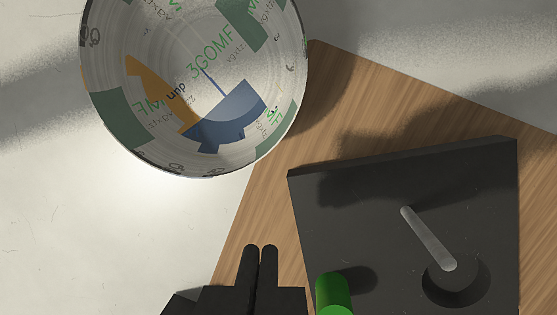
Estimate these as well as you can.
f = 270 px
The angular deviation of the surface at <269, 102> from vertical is 47 degrees.
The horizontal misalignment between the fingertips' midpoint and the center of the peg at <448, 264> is 0.10 m.
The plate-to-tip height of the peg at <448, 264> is 0.06 m.
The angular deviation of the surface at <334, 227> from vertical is 90 degrees.
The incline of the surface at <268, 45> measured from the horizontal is 40 degrees.
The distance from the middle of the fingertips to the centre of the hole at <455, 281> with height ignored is 0.15 m.
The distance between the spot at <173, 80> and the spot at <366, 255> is 0.20 m.
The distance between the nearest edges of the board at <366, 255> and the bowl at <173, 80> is 0.03 m.
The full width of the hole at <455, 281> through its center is 0.05 m.
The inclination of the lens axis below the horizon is 75 degrees.
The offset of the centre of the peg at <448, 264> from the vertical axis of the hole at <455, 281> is 0.07 m.
